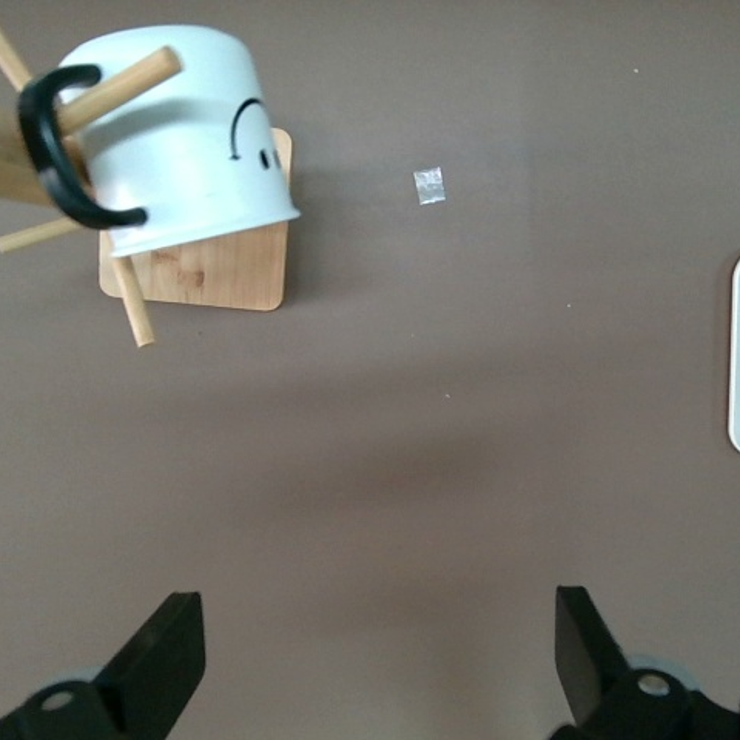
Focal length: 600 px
Current distance from fingertips to the white cup seen at x=185, y=168? Answer: 0.194 metres
What move in the gripper's own frame would carry the fingertips to the black handle seen at x=37, y=116? Answer: Left by 0.130 metres / up by 0.152 metres / forward by 0.065 metres
